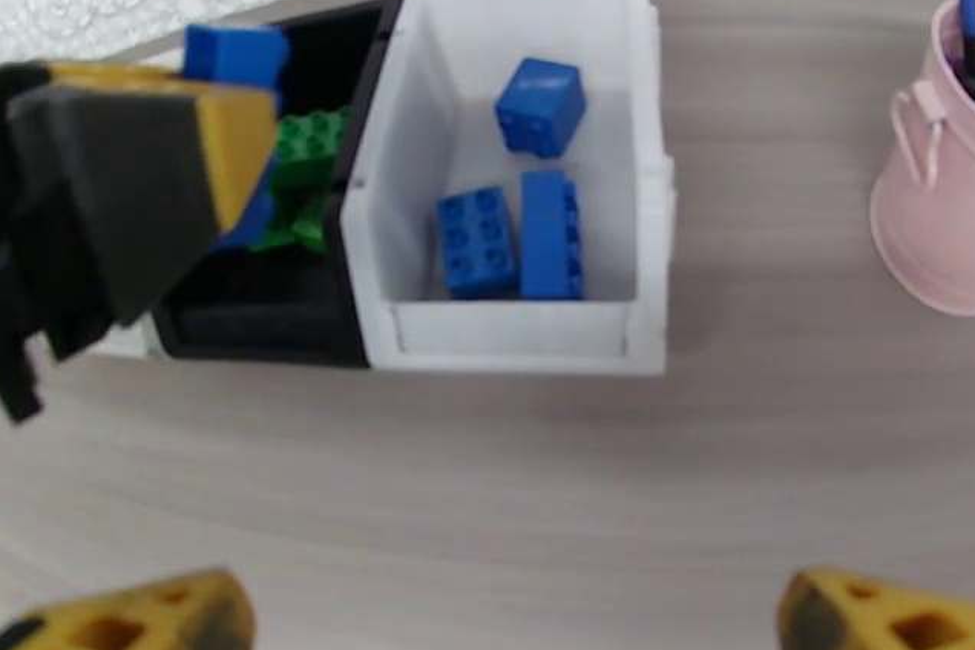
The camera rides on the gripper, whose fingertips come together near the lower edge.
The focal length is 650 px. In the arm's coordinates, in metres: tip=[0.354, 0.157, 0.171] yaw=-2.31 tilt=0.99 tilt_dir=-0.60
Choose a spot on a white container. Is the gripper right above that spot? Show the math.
White container: pixel (528, 344)
Where the gripper would land: (617, 614)
Gap right in the image ≈ -0.026 m
Gap up in the image ≈ 0.102 m
Image right, in the arm's axes = (cos(yaw), sin(yaw)) = (cos(-2.31), sin(-2.31)) = (-0.674, -0.739)
Image up, in the arm's axes = (-sin(yaw), cos(yaw)) = (0.739, -0.674)
Move = gap right · image right + gap up · image up = -0.026 · (-0.674, -0.739) + 0.102 · (0.739, -0.674) = (0.093, -0.050) m
Target = tip + move = (0.354, 0.157) + (0.093, -0.050) = (0.447, 0.107) m
Length of the move = √(0.093² + (-0.050)²) = 0.106 m
Lined up (within 0.02 m)? 0.106 ≥ 0.02, so no
